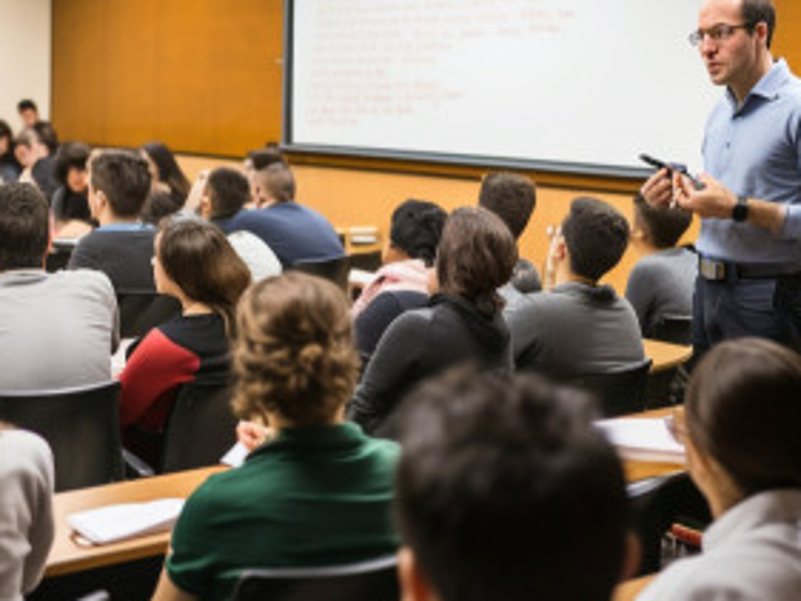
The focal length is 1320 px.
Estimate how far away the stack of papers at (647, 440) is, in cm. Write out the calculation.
Edges: (598, 424), (683, 462)
Actual span ~ 21.8 cm
Span in pixels = sqrt((683 - 598)**2 + (462 - 424)**2) = 93 px
Depth = focal length * actual span / span in pixels = 1320 * 21.8 / 93 = 309.4 cm
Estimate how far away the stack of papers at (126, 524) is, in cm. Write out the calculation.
Edges: (70, 531), (183, 505)
Actual span ~ 21.7 cm
Span in pixels = sqrt((183 - 70)**2 + (531 - 505)**2) = 116 px
Depth = focal length * actual span / span in pixels = 1320 * 21.7 / 116 = 246.9 cm
